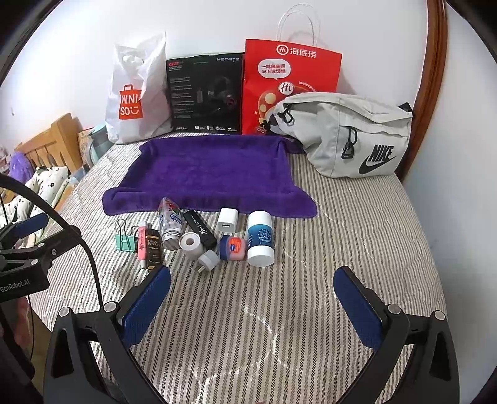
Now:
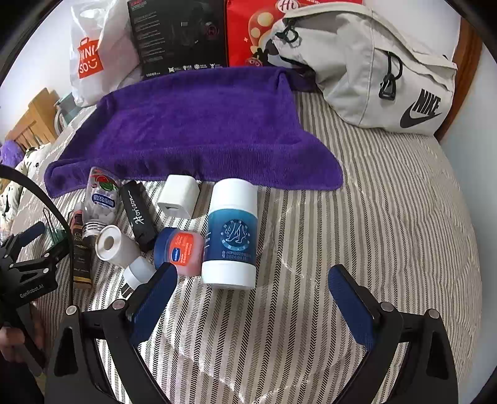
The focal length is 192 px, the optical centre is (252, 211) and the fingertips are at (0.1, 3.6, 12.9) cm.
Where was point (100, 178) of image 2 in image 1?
[171, 205]
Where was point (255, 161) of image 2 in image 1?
[269, 202]
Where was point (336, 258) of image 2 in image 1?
[314, 251]
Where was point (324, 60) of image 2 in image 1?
[308, 135]
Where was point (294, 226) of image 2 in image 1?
[290, 236]
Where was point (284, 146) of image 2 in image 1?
[283, 194]
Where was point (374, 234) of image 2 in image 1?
[336, 239]
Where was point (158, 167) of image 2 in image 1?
[212, 203]
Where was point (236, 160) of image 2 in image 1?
[260, 201]
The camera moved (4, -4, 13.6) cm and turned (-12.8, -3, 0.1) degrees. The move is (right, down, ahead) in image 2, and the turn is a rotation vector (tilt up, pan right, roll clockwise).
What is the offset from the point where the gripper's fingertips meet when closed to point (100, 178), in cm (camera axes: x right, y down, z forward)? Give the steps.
Match in image 1: (171, 205)
Lens distortion: too large to triangulate
Estimated depth ~ 14.7 cm
Right of the camera ~ -15.4 cm
Down from the camera ~ -3.4 cm
From the fingertips = (right, down, depth) - fingertips = (-15.4, -3.4, 14.7) - (0.1, 3.6, 12.9) = (-15.5, -7.0, 1.8) cm
Would the fingertips close on that exact spot? no
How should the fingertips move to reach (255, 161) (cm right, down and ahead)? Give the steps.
Match in image 1: (269, 202)
Lens distortion: small
Corrected for the turn = (269, 202) rotated by (12.8, 3, -0.1) degrees = (280, 158)
Disparity in x = 280 - 255 = 25 px
Pixels from centre = 280 - 252 = 28 px
Depth = (focal length * move right - pixels from centre * move ahead) / disparity = (192 * 4 - 28 * 13.6) / 25 = (768 - 380.8) / 25 = 387.2 / 25 = 15.5 cm
Right of the camera ~ 0.3 cm
Down from the camera ~ -4.2 cm
From the fingertips = (right, down, depth) - fingertips = (0.3, -4.2, 15.5) - (0.1, 3.6, 12.9) = (0.2, -7.8, 2.6) cm
Would the fingertips close on that exact spot? no
